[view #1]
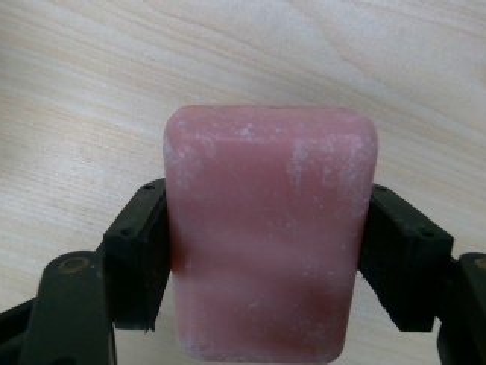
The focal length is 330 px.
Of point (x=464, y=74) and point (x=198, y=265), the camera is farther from point (x=464, y=74).
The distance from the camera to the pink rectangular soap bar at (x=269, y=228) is 82 mm.
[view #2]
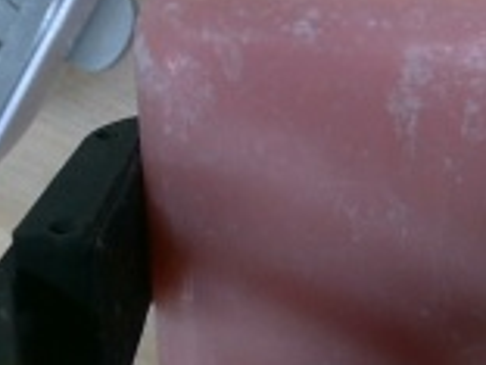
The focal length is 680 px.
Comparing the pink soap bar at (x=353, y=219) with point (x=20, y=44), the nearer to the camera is the pink soap bar at (x=353, y=219).
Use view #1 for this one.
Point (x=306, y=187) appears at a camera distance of 78 mm.
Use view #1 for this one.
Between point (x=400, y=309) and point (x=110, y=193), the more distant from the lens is point (x=110, y=193).
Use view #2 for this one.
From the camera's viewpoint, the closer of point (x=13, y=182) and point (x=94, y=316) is point (x=94, y=316).
